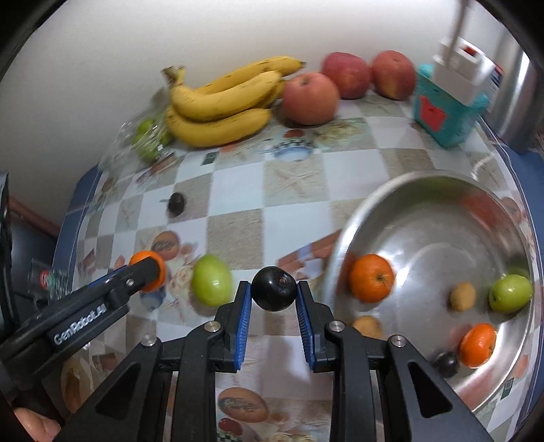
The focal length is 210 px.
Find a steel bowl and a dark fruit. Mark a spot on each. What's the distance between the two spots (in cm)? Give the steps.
Steel bowl: at (441, 229), depth ~ 14.7 cm
Dark fruit: at (272, 286), depth ~ 11.0 cm
Offset in the image plane ~ 16.2 cm
Depth offset = 14.7 - 11.0 = 3.7 cm
Straight-line distance = sqrt(offset in the image plane**2 + depth offset**2) = sqrt(16.2**2 + 3.7**2) = 16.6 cm
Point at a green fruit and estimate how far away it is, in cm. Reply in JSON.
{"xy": [212, 278], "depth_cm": 16.5}
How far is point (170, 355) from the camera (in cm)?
6.3
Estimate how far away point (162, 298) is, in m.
0.208
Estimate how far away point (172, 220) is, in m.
0.241
